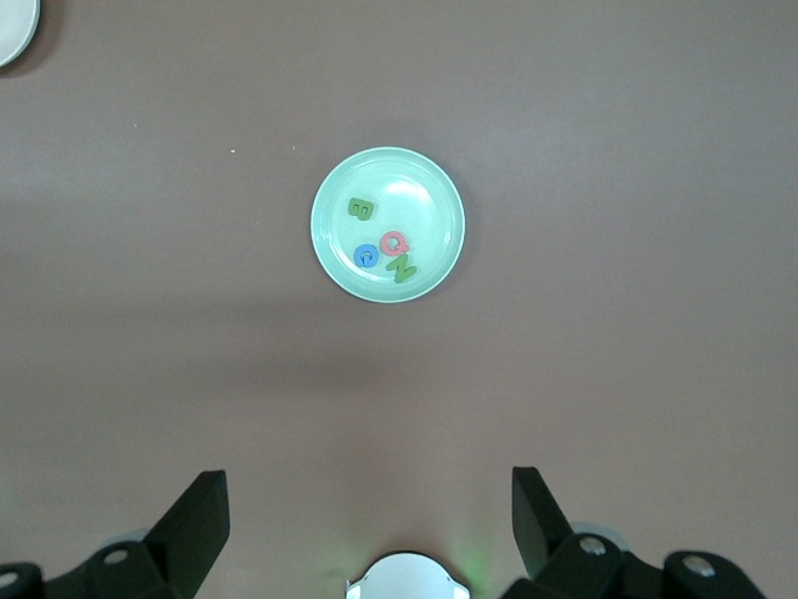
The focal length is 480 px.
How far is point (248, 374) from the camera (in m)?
0.691
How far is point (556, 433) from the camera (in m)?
0.686
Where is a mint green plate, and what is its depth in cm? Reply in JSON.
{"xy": [387, 215], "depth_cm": 63.8}
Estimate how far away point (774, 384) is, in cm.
66.0
